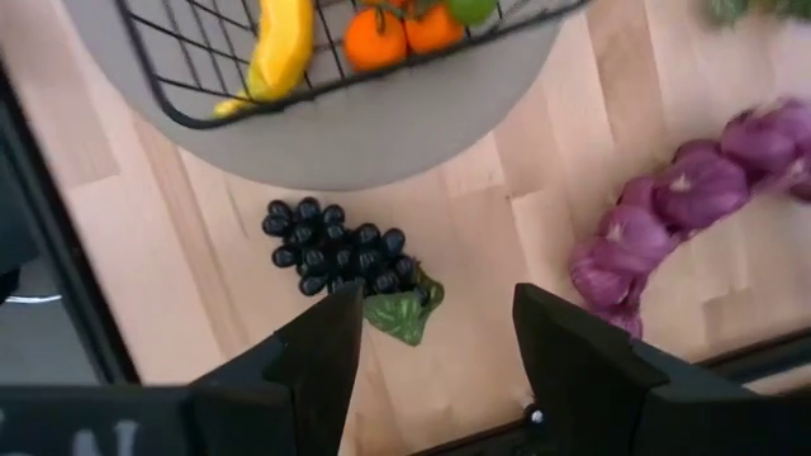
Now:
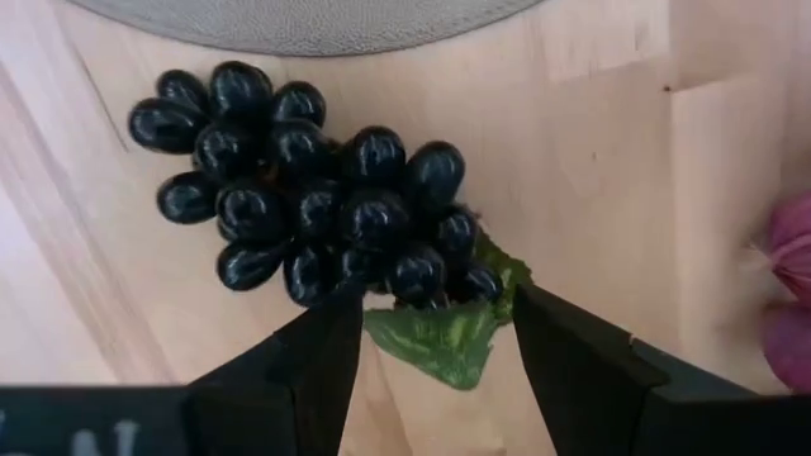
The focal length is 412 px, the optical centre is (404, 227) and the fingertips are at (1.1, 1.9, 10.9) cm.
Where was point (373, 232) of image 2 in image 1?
[367, 265]
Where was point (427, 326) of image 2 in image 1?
[391, 303]
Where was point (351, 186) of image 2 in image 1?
[358, 247]
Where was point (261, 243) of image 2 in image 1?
[318, 274]
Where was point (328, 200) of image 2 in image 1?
[348, 254]
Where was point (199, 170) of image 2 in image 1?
[290, 243]
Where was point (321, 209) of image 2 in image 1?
[345, 257]
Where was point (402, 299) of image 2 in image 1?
[380, 292]
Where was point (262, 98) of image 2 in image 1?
[319, 212]
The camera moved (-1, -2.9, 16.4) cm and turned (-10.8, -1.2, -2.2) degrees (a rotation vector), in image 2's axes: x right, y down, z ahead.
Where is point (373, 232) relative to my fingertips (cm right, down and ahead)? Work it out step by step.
Same point in image 1: (367, 265)
Lens distortion: small
Corrected for the turn = (367, 265) rotated by (10.8, 1.2, 2.2) degrees = (376, 186)
Shift in y = 186 - 232 = -46 px
Pixels from centre = 186 - 227 = -41 px
Depth = (focal length * move down - pixels from centre * move ahead) / shift = (412 * (-2.9) - (-41) * 16.4) / (-46) = (-1194.8 - (-672.4)) / (-46) = -522.4 / (-46) = 11.4 cm
Right of the camera = (x - centre x) * depth / focal length = (373 - 404) * 11.4 / 412 = -0.9 cm
Down from the camera = (y - centre y) * depth / focal length = (232 - 227) * 11.4 / 412 = 0.1 cm
From the fingertips = (right, down, depth) - fingertips = (-0.9, 0.1, 11.4) - (1.1, 1.9, 10.9) = (-2.0, -1.8, 0.5) cm
Between the fingers? maybe
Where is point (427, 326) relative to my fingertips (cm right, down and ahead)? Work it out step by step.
Same point in image 1: (391, 303)
Lens distortion: small
Corrected for the turn = (391, 303) rotated by (10.8, 1.2, 2.2) degrees = (398, 224)
Shift in y = 224 - 326 = -102 px
Pixels from centre = 224 - 227 = -3 px
Depth = (focal length * move down - pixels from centre * move ahead) / shift = (412 * (-2.9) - (-3) * 16.4) / (-102) = (-1194.8 - (-49.2)) / (-102) = -1145.6 / (-102) = 11.2 cm
Right of the camera = (x - centre x) * depth / focal length = (427 - 404) * 11.2 / 412 = 0.6 cm
Down from the camera = (y - centre y) * depth / focal length = (326 - 227) * 11.2 / 412 = 2.7 cm
From the fingertips = (right, down, depth) - fingertips = (0.6, 2.7, 11.2) - (1.1, 1.9, 10.9) = (-0.5, 0.8, 0.3) cm
Between the fingers? yes
